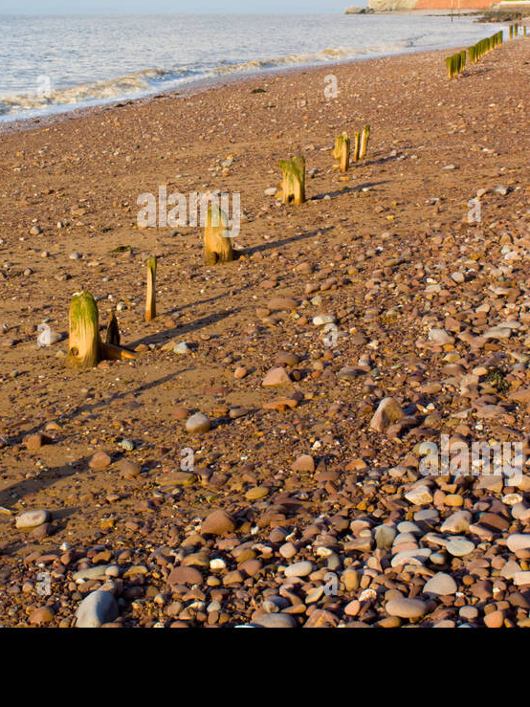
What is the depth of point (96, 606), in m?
4.344
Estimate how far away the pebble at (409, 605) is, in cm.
413.3
